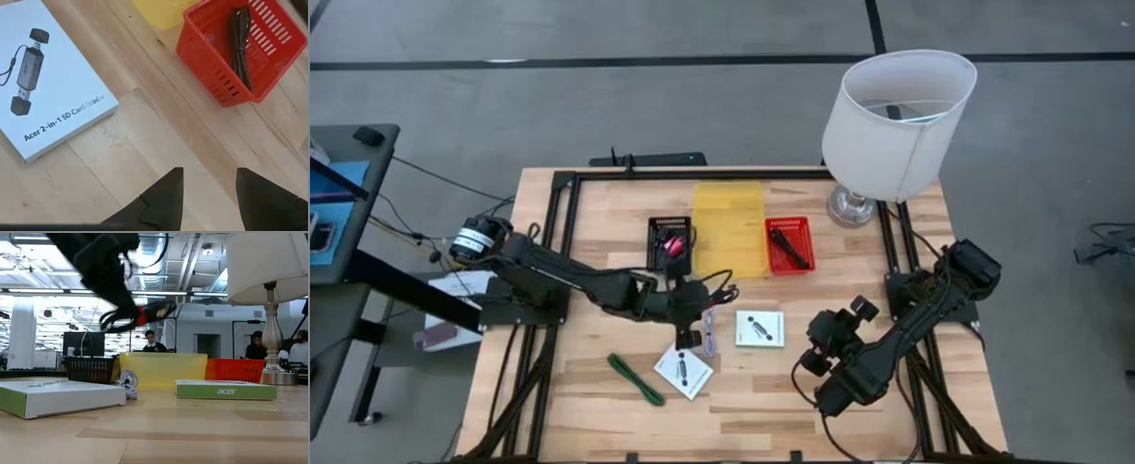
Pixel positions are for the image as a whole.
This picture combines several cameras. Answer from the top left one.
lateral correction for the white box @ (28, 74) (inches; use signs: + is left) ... 5.3
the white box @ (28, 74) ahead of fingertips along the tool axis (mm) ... 92
